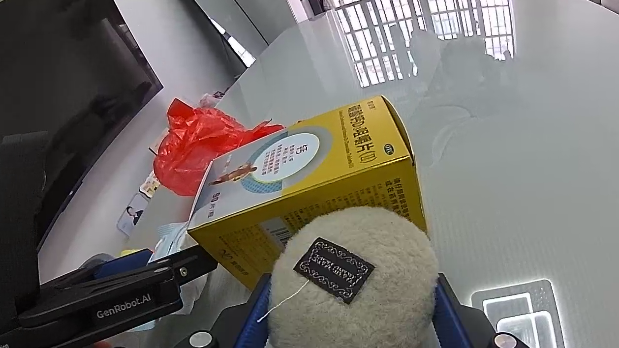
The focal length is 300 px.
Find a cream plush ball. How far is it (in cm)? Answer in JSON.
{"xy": [351, 299], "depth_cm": 9.4}
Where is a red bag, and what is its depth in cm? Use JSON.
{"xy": [199, 152], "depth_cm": 21.1}
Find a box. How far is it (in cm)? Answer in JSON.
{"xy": [312, 191], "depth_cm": 12.4}
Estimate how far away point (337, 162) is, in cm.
12.8
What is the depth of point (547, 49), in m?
0.28
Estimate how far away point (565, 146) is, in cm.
17.6
